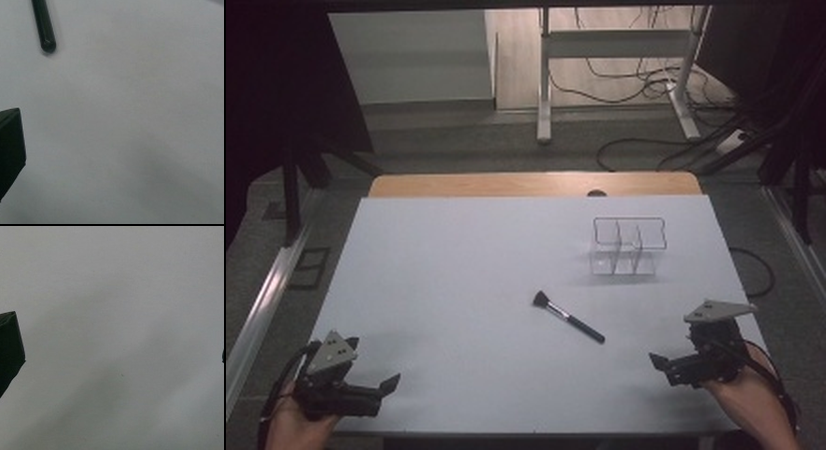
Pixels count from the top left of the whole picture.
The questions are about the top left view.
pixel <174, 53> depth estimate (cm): 17.7
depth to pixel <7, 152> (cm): 8.0
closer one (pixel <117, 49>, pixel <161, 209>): pixel <161, 209>
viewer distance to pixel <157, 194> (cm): 14.4
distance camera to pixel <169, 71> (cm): 17.2
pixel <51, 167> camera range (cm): 15.2
